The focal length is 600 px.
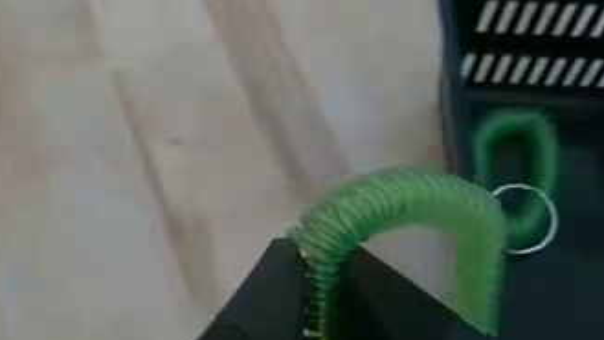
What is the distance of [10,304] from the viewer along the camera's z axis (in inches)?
7.54

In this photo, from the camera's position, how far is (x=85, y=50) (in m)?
0.24

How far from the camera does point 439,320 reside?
75 millimetres

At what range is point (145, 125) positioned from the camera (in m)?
0.23

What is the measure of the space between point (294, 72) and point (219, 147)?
46 millimetres

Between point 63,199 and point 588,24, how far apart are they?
0.20 m

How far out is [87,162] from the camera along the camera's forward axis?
21.8 cm

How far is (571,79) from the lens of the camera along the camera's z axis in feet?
0.77

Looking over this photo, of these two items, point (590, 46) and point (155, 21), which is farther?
point (155, 21)

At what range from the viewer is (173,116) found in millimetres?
229

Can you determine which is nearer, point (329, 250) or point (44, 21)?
point (329, 250)

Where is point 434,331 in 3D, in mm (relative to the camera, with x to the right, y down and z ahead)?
(15, 19, 71)

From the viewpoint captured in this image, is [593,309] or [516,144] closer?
[593,309]

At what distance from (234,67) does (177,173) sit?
0.173 ft

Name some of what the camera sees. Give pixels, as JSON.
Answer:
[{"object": "green spring keychain", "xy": [401, 219]}]

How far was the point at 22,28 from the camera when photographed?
0.801 feet

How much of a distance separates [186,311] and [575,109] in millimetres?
166

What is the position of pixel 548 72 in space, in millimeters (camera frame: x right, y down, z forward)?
(93, -37, 232)
